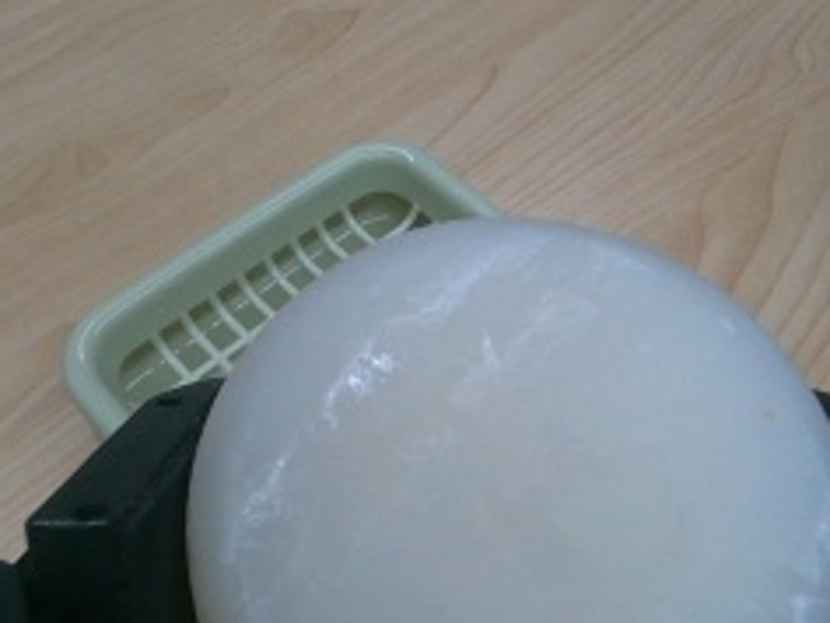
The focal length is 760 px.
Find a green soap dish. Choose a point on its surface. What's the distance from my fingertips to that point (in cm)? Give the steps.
Where the fingertips would meet: at (485, 436), depth ≈ 11.4 cm
Green soap dish: at (159, 341), depth ≈ 20.9 cm
Forward = object depth - fingertip depth = 20.9 - 11.4 = 9.5 cm
Right of the fingertips ≈ -8.1 cm
Down from the fingertips ≈ -2.0 cm
Distance = √(forward² + right² + down²) = √(9.5² + (-8.1)² + (-2.0)²) = 12.6 cm
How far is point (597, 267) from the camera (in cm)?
6.7
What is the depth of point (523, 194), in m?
0.27
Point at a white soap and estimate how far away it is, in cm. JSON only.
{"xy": [527, 533], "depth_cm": 5.8}
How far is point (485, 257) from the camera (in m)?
0.07
